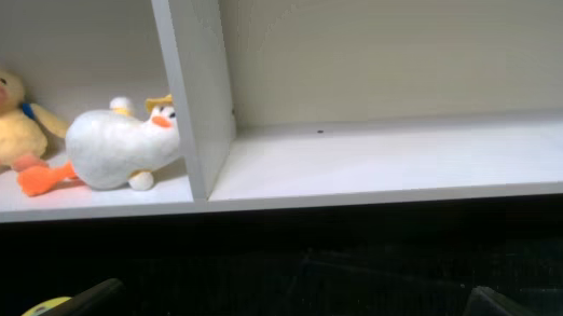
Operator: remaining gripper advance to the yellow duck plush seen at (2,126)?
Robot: About 11.5 in.
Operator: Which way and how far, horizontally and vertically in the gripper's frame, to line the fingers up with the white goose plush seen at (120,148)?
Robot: 6.5 in left and 2.0 in down.
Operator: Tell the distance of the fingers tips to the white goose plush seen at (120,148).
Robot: About 10.9 in.
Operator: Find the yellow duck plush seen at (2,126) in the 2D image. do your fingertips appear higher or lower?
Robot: Lower.
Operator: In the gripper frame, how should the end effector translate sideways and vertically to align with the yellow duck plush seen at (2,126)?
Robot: 13.2 in left and 2.3 in down.
